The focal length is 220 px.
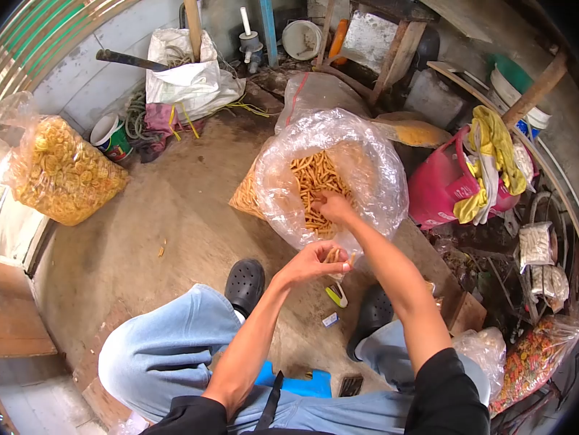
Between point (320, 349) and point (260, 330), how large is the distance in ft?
1.346

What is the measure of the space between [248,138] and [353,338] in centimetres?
83.7

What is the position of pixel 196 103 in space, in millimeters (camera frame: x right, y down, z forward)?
(-395, -500, 810)

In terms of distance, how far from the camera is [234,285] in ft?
2.081

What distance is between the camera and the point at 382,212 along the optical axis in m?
0.526

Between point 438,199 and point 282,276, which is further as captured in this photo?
point 438,199

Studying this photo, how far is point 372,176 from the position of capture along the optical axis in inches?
20.58

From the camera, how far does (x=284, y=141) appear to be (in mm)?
467

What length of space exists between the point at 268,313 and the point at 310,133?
380 millimetres

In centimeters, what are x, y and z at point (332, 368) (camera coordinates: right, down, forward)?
(15.3, 51.1, 62.1)

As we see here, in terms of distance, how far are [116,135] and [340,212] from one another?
38.70 inches

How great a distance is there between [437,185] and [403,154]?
0.261 meters

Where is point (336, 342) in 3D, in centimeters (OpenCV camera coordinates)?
(16.1, 41.8, 65.0)

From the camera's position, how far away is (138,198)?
78.8 cm

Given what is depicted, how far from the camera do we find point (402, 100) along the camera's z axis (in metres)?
1.064

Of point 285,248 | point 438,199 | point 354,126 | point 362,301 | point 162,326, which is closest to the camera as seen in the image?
point 162,326

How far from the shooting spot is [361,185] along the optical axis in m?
0.548

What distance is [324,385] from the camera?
0.527m

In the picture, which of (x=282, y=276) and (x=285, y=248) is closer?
(x=282, y=276)

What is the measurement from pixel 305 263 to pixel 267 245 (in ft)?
1.182

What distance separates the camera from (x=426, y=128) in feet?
1.865

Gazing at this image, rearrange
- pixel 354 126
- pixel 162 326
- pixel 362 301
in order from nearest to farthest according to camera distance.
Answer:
pixel 162 326
pixel 354 126
pixel 362 301

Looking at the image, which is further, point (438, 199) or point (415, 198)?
point (415, 198)
